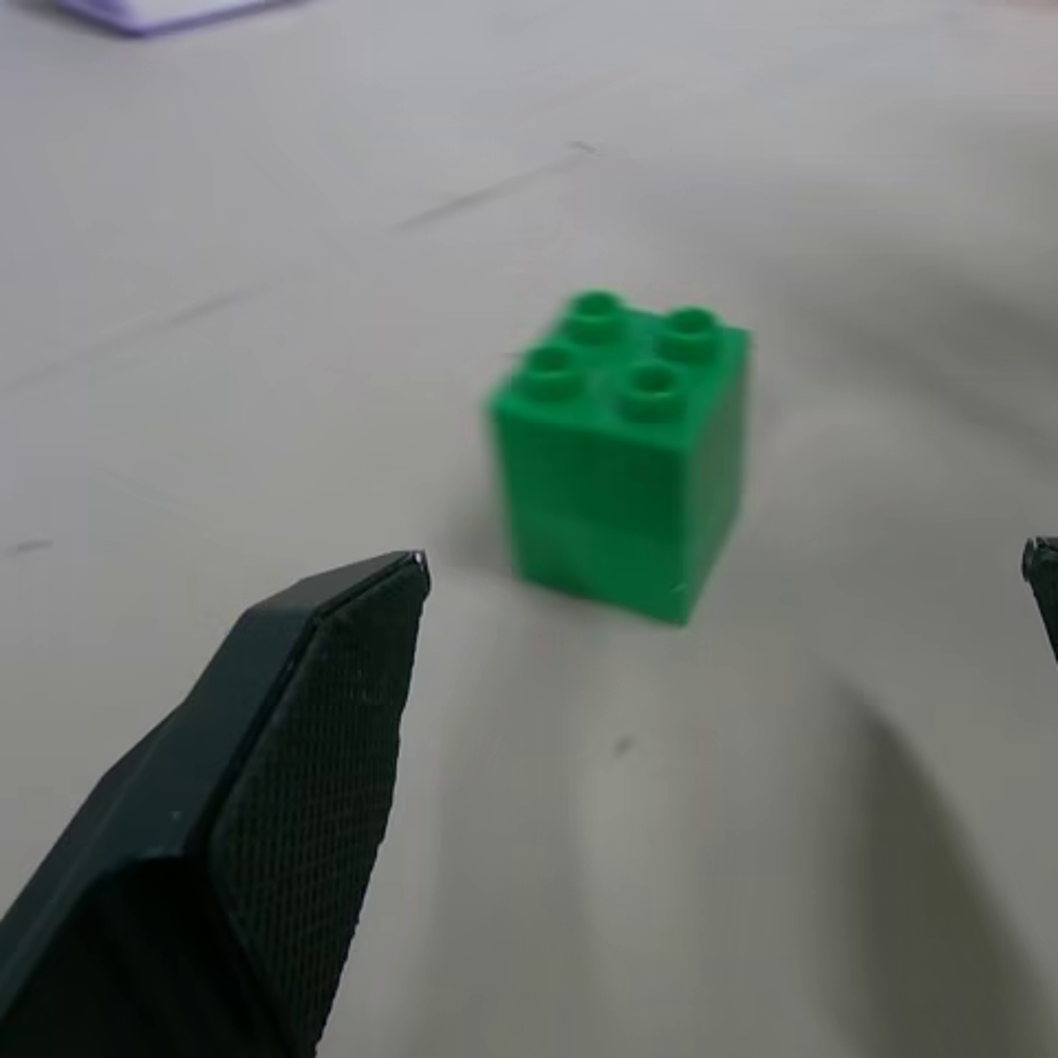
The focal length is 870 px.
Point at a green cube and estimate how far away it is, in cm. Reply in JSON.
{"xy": [622, 452], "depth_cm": 11.7}
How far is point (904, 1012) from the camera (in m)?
0.09
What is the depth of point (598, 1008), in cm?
9.3
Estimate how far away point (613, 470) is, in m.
0.12
